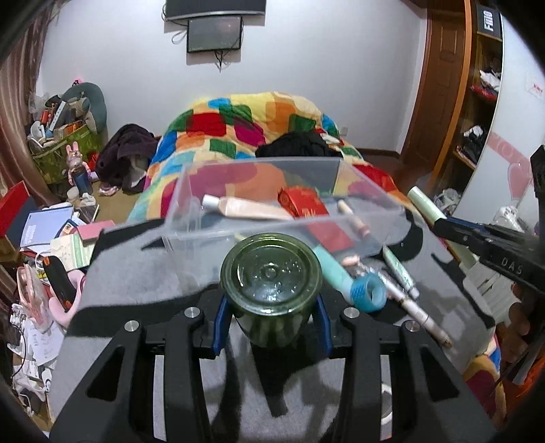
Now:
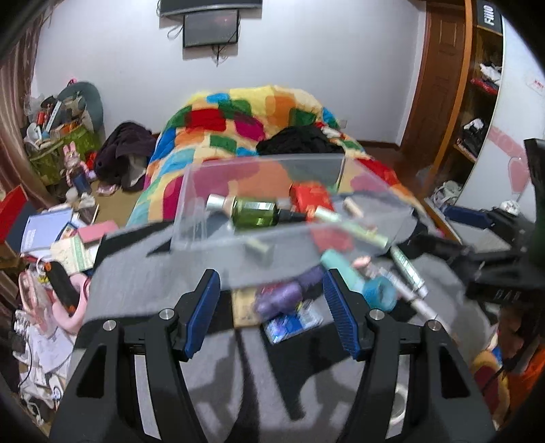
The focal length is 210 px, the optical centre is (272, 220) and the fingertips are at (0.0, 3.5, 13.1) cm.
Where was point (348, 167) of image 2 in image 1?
[344, 171]
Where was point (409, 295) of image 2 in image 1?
[400, 296]
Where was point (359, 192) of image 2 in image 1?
[354, 195]
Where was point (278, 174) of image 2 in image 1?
[274, 177]
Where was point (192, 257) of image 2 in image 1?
[184, 252]
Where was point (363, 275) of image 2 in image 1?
[351, 274]
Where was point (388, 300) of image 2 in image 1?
[377, 299]
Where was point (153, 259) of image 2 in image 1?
[147, 253]
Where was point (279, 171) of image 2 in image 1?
[275, 173]
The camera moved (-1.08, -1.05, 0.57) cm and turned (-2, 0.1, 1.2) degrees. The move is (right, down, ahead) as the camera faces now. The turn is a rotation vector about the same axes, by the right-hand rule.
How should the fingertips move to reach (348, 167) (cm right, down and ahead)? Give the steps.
Same point in image 1: (344, 171)
Lens distortion: small
Corrected for the turn = (344, 171) rotated by (2, -0.1, -1.2) degrees = (343, 162)
Shift in x = 343 - 348 = -5 px, too small to triangulate
Depth ≈ 32.4 cm
Right of the camera ≈ 12.6 cm
Down from the camera ≈ -8.8 cm
From the fingertips = (right, down, depth) - fingertips = (12.6, -8.8, 32.4) - (0.0, 3.5, 13.1) = (12.6, -12.3, 19.3) cm
Between the fingers? no
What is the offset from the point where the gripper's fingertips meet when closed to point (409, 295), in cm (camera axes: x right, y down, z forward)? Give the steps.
Same point in image 1: (400, 296)
Lens distortion: too large to triangulate
Depth ≈ 18.4 cm
Right of the camera ≈ 15.1 cm
Down from the camera ≈ 8.4 cm
From the fingertips = (right, down, depth) - fingertips = (15.1, 8.4, 18.4) - (0.0, 3.5, 13.1) = (15.1, 4.9, 5.3) cm
Between the fingers? no
